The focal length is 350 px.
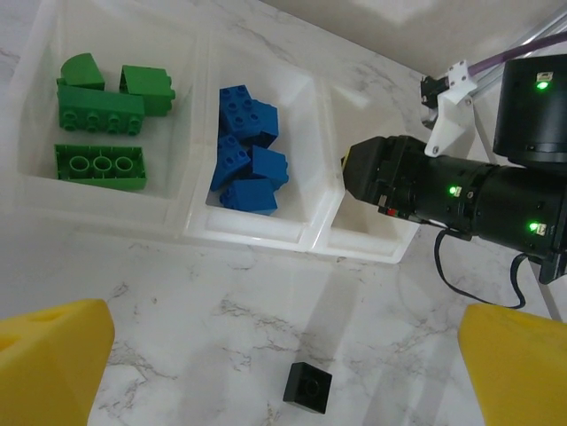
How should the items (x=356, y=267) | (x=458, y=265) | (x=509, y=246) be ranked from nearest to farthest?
(x=509, y=246) < (x=356, y=267) < (x=458, y=265)

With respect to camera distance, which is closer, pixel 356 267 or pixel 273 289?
pixel 273 289

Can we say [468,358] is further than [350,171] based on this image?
No

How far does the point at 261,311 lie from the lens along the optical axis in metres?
0.315

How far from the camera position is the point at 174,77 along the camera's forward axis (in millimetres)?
333

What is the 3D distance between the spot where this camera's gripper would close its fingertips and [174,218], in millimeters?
194

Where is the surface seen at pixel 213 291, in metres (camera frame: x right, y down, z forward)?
(-0.060, 0.069, 0.301)

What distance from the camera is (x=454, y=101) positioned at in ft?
0.930

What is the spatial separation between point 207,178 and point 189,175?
0.014m

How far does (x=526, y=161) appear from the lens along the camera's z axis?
210 mm

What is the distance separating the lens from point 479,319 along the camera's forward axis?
87 mm

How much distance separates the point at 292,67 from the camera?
1.166 feet

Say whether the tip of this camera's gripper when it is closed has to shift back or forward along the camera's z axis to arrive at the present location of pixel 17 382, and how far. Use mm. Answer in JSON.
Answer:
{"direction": "back", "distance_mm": 31}

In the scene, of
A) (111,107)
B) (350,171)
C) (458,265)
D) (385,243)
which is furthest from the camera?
(458,265)

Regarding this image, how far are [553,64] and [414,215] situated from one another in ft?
0.459

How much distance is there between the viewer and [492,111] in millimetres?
736

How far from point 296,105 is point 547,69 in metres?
0.236

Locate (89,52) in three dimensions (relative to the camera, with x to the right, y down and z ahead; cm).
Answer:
(-16.6, -13.6, 29.4)

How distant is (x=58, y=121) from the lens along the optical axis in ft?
0.918

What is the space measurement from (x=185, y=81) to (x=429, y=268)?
0.369 m

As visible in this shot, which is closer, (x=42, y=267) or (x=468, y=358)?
(x=468, y=358)

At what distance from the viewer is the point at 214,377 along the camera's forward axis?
27.3cm

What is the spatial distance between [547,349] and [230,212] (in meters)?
0.239

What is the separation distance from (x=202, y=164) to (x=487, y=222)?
205mm

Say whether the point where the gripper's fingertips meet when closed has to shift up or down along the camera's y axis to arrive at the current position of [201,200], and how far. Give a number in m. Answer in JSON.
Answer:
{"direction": "up", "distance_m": 0.038}

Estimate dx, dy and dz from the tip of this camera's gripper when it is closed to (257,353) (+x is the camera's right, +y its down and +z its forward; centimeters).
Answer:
(-2.2, 9.2, 20.3)

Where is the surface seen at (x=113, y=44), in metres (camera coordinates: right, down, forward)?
(-0.146, -0.145, 0.298)
